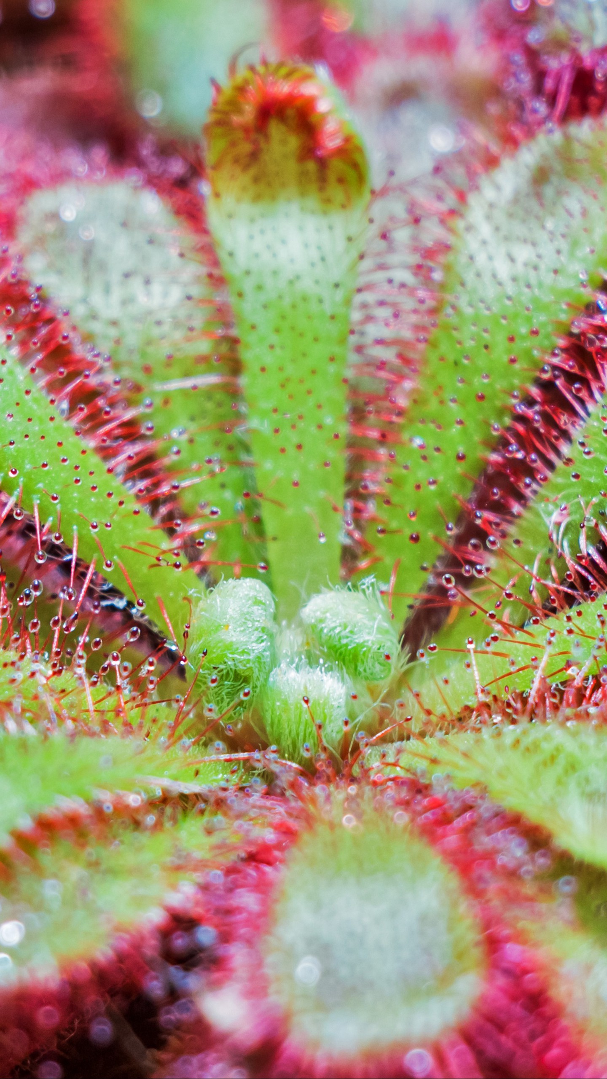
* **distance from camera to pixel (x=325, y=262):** 50 mm
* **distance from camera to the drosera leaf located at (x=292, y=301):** 49 mm
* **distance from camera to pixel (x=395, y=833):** 37 mm
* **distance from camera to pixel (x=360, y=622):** 44 mm
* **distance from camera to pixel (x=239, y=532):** 49 mm
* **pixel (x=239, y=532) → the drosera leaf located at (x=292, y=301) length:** 8 mm
